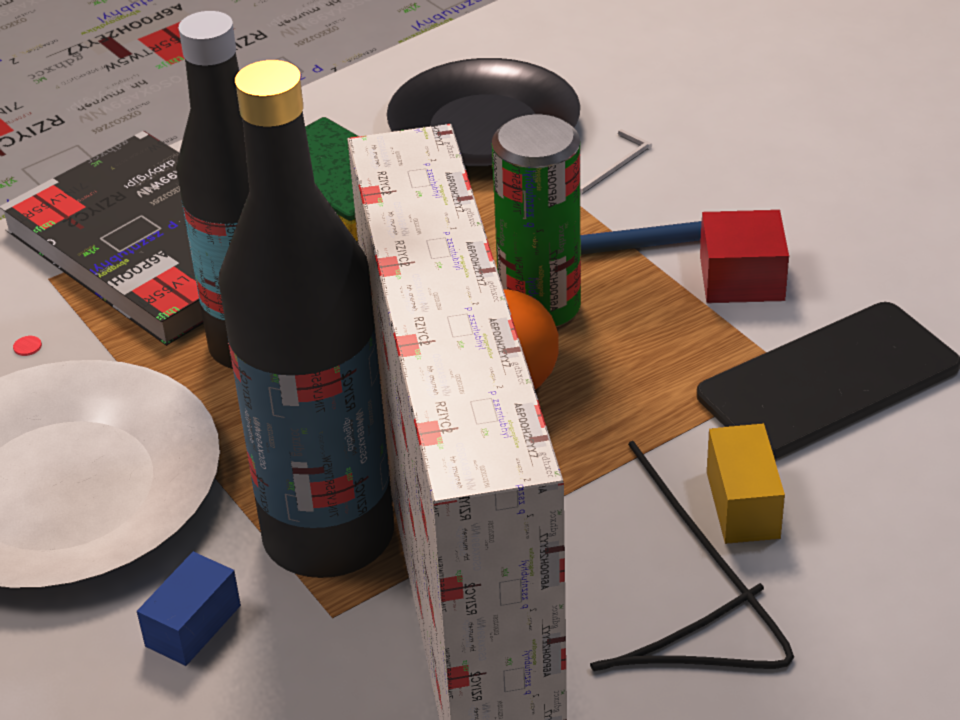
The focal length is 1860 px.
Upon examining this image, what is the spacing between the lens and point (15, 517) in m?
1.073

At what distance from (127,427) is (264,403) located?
20.0cm

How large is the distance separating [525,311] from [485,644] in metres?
0.309

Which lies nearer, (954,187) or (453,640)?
(453,640)

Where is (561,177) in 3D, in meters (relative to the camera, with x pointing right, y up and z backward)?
(0.049, 0.109, -1.109)

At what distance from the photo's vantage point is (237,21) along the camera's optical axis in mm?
2845

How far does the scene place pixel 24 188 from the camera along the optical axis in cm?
253.4

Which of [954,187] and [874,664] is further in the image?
[954,187]

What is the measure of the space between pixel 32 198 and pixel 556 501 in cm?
62.2

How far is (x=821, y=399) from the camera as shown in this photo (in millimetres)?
1116

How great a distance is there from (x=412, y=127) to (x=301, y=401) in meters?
0.444

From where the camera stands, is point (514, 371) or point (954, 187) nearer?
point (514, 371)

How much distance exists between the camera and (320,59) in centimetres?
275.3

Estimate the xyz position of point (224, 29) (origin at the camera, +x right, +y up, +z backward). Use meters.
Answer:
(-0.142, 0.184, -1.035)

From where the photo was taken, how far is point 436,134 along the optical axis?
983 millimetres

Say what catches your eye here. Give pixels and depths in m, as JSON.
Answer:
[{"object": "box", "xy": [462, 436], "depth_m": 0.807}, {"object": "hex key", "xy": [621, 162], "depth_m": 1.317}]

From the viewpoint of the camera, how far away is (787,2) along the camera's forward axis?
1481 mm

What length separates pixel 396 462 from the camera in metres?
0.987
